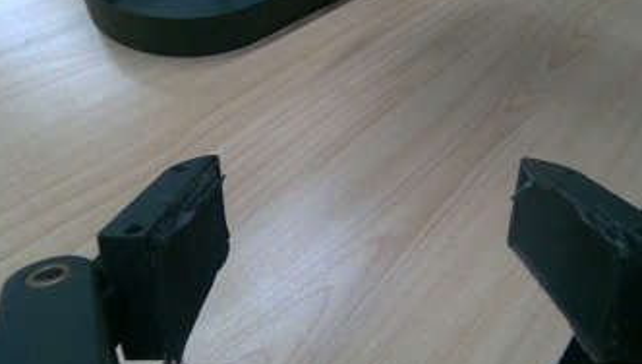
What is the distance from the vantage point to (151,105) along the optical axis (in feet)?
0.86

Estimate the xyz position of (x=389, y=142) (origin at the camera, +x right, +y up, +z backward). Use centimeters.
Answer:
(4.3, 2.4, -25.8)

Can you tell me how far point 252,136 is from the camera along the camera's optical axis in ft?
0.83

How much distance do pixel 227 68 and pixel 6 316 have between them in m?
0.24

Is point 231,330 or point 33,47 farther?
point 33,47

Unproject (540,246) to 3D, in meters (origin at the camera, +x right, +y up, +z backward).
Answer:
(0.050, -0.015, -0.093)

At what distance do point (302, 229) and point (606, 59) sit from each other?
0.965ft

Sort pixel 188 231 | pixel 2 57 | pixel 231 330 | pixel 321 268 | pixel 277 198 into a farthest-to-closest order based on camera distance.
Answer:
pixel 2 57 → pixel 277 198 → pixel 321 268 → pixel 231 330 → pixel 188 231

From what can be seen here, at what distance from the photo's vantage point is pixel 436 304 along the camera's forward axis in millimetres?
199

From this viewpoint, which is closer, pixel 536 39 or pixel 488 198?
pixel 488 198

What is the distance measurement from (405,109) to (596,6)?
25.4 cm

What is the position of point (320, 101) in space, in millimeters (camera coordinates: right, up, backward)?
(0, 52, -274)

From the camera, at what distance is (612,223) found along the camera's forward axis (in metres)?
0.07

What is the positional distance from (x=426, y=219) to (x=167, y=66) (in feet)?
0.64

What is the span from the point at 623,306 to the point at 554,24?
358 mm

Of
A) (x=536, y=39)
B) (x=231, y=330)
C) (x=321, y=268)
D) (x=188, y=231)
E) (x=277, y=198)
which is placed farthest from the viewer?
(x=536, y=39)

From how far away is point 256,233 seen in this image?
215 millimetres

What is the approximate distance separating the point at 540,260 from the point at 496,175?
0.549ft

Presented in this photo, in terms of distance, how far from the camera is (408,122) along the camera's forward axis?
26.9 centimetres

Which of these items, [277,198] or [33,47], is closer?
[277,198]

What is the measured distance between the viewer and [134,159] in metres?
0.24

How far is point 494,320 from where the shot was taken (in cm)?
19.6

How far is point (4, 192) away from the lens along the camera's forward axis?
22.0 centimetres
